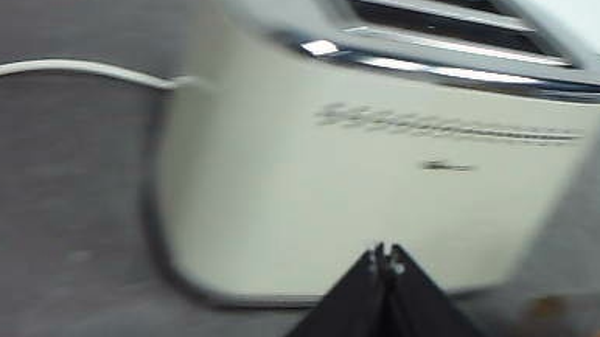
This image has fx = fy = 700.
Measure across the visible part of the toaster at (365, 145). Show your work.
Actual size ≈ 23.9 cm
Endpoints: (172, 97), (559, 194)
Size in the image = √((559 - 172)² + (194 - 97)²) = 399 px
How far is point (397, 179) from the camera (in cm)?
36.9
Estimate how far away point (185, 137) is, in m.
0.389
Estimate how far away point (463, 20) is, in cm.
42.0
